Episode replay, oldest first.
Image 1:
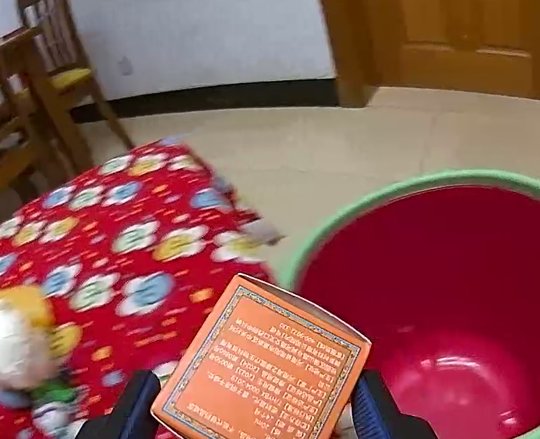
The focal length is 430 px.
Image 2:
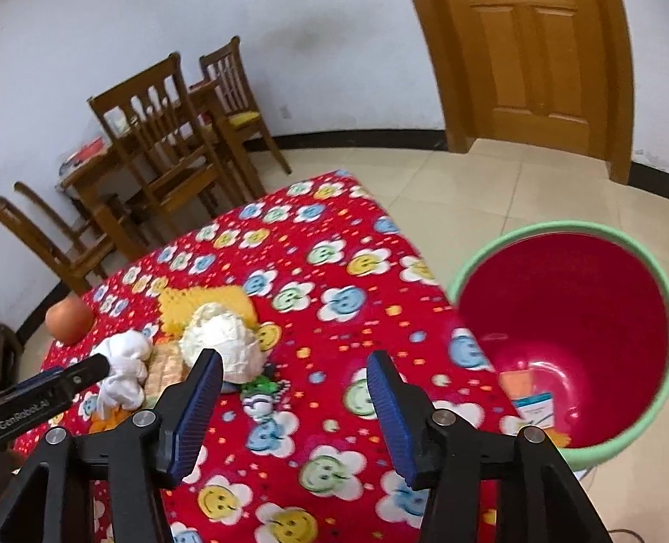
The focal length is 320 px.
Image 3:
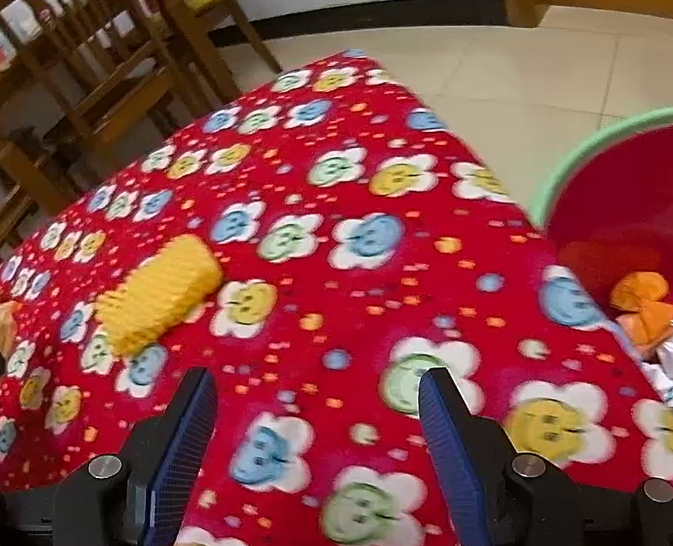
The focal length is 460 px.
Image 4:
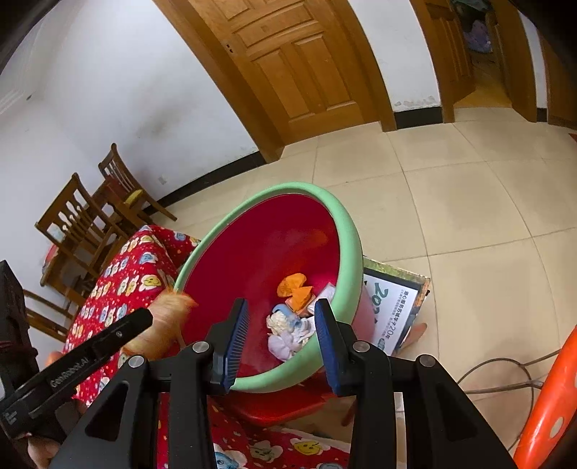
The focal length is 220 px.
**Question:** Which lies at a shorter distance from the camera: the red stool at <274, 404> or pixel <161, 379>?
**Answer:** Pixel <161, 379>

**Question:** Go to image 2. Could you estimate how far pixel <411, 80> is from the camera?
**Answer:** Approximately 1.37 m

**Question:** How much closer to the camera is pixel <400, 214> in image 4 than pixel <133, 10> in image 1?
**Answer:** 1.01 m

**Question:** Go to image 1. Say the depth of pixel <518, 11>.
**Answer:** Approximately 1.27 m

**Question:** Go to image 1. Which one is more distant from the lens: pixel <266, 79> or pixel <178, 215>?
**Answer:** Pixel <266, 79>

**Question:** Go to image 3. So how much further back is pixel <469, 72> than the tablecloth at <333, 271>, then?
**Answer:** Approximately 1.07 m

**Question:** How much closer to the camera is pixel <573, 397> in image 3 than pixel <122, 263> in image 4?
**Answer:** 0.22 m

